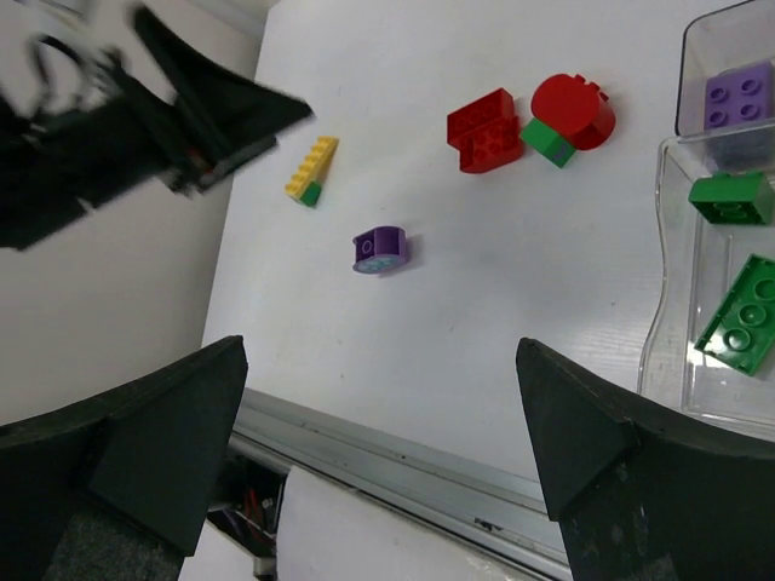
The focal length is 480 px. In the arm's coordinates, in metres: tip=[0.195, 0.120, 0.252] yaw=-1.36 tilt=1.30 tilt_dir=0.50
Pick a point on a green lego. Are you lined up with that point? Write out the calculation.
Green lego: at (739, 338)
Going straight down, the gripper lands at: (655, 395)
Error right in the picture: about 0.054 m
Error up in the picture: about 0.027 m
Picture right, in the arm's axes = (cos(yaw), sin(yaw)) = (cos(-1.36), sin(-1.36)) = (0.209, -0.978)
Picture up, in the arm's axes = (-sin(yaw), cos(yaw)) = (0.978, 0.209)
Move = error right * picture right + error up * picture up = 0.054 * (0.209, -0.978) + 0.027 * (0.978, 0.209) = (0.038, -0.047) m
New position = tip + move = (0.195, 0.120) + (0.038, -0.047) = (0.233, 0.073) m
Length of the move = sqrt(0.038^2 + (-0.047)^2) = 0.060 m
Lined up (within 0.02 m)? 0.060 >= 0.02, so no
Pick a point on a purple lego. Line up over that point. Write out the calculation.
Purple lego: at (380, 247)
Going straight down, the gripper lands at: (655, 395)
Error right in the picture: about -0.217 m
Error up in the picture: about 0.152 m
Picture right, in the arm's axes = (cos(yaw), sin(yaw)) = (cos(-1.36), sin(-1.36)) = (0.209, -0.978)
Picture up, in the arm's axes = (-sin(yaw), cos(yaw)) = (0.978, 0.209)
Move = error right * picture right + error up * picture up = -0.217 * (0.209, -0.978) + 0.152 * (0.978, 0.209) = (0.103, 0.244) m
New position = tip + move = (0.195, 0.120) + (0.103, 0.244) = (0.298, 0.364) m
Length of the move = sqrt(0.103^2 + 0.244^2) = 0.265 m
Lined up already (within 0.02 m)? 0.265 >= 0.02, so no
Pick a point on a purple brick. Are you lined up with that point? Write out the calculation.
Purple brick: at (739, 96)
Going straight down, the gripper lands at: (655, 395)
Error right in the picture: about 0.081 m
Error up in the picture: about 0.170 m
Picture right, in the arm's axes = (cos(yaw), sin(yaw)) = (cos(-1.36), sin(-1.36)) = (0.209, -0.978)
Picture up, in the arm's axes = (-sin(yaw), cos(yaw)) = (0.978, 0.209)
Move = error right * picture right + error up * picture up = 0.081 * (0.209, -0.978) + 0.170 * (0.978, 0.209) = (0.183, -0.044) m
New position = tip + move = (0.195, 0.120) + (0.183, -0.044) = (0.378, 0.076) m
Length of the move = sqrt(0.183^2 + (-0.044)^2) = 0.188 m
Lined up (within 0.02 m)? 0.188 >= 0.02, so no
